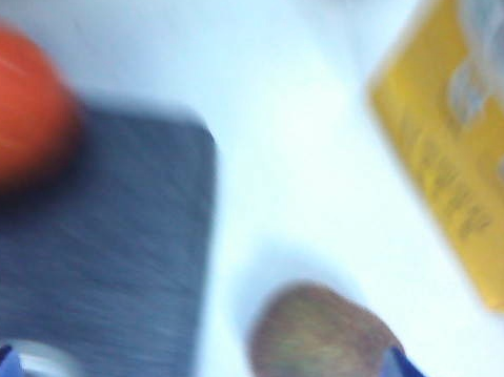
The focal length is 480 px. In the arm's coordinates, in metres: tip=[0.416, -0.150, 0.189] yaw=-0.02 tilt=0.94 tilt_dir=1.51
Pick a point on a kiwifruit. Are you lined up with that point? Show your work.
Kiwifruit: pixel (319, 346)
Spot straight below the gripper: (207, 371)
Gap right in the picture ≈ 0.047 m
Gap up in the picture ≈ 0.010 m
Picture right, in the arm's axes = (cos(yaw), sin(yaw)) = (cos(-0.02), sin(-0.02)) = (1.000, -0.020)
Picture up, in the arm's axes = (-sin(yaw), cos(yaw)) = (0.020, 1.000)
Move = gap right * picture right + gap up * picture up = 0.047 * (1.000, -0.020) + 0.010 * (0.020, 1.000) = (0.047, 0.009) m
Goal = tip + move = (0.416, -0.150) + (0.047, 0.009) = (0.463, -0.141) m
Distance to move = sqrt(0.047^2 + 0.009^2) = 0.048 m
Lined up (within 0.02 m)? 0.048 >= 0.02, so no
